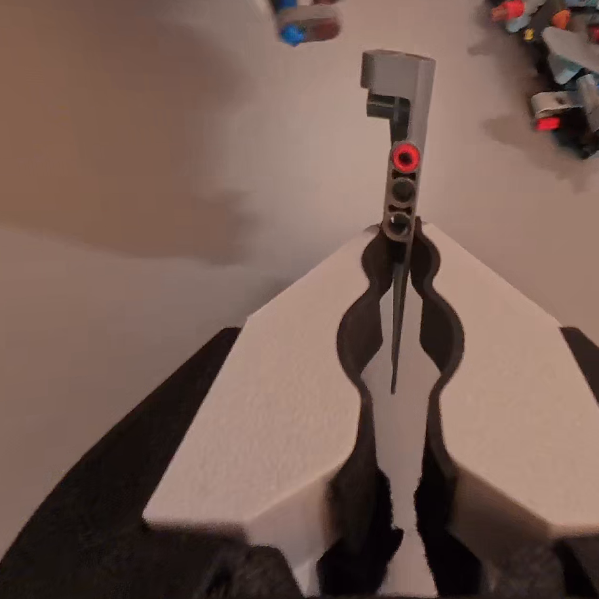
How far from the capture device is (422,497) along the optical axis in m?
0.171

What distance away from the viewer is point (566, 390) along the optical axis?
76 mm

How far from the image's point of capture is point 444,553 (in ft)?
0.550

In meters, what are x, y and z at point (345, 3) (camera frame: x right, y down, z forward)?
(0.021, -0.120, 0.210)

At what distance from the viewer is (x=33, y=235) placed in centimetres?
17.6

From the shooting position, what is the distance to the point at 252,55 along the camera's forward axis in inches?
7.86

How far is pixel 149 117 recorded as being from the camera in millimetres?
189

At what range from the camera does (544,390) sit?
0.251 ft

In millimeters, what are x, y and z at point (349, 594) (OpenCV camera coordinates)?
(18, 89, 163)

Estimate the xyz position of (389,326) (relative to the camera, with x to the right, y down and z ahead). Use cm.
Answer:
(3.3, 0.9, 18.0)

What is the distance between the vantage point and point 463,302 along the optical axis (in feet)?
0.316

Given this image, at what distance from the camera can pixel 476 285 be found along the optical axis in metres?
0.101
